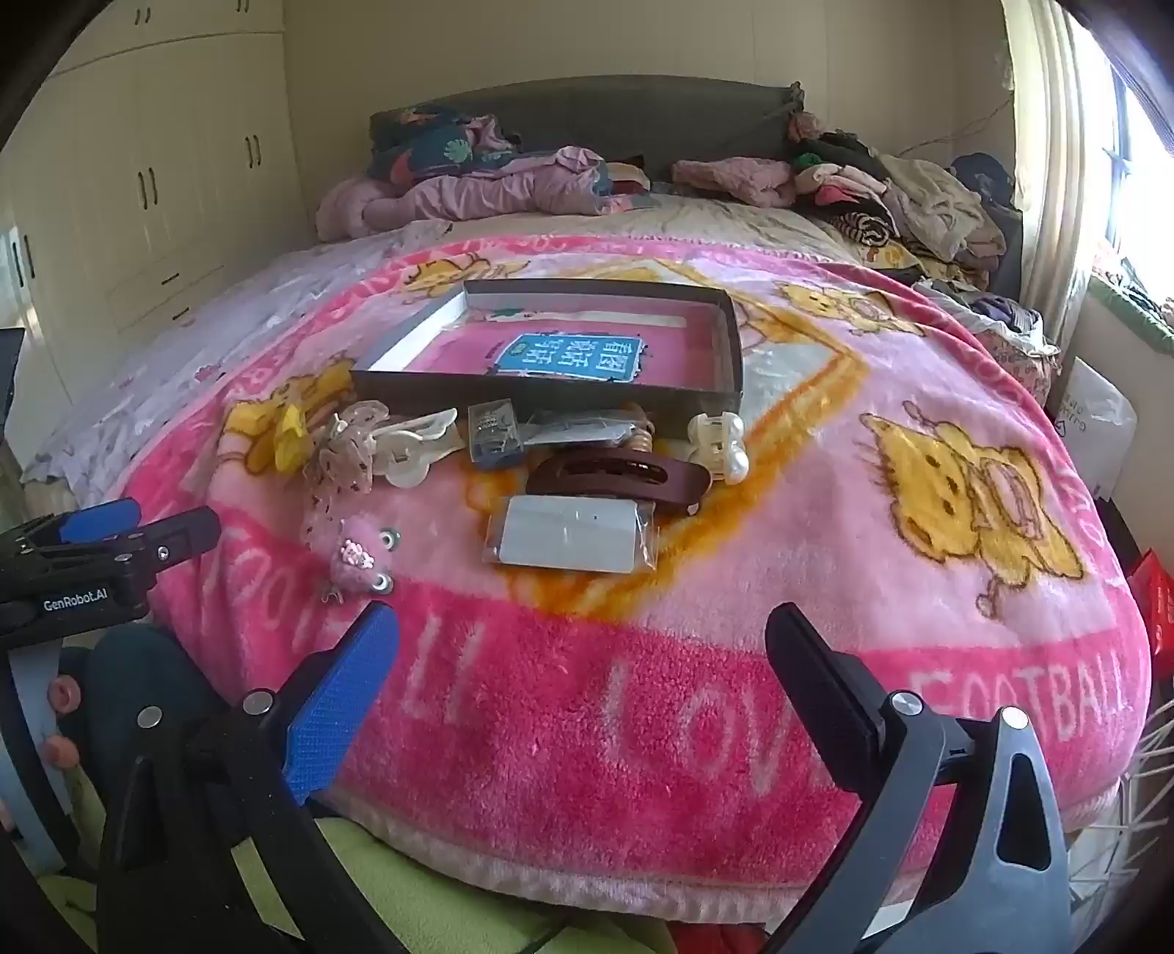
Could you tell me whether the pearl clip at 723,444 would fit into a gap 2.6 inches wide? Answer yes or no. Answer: yes
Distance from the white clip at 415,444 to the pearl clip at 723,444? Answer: around 7.4 inches
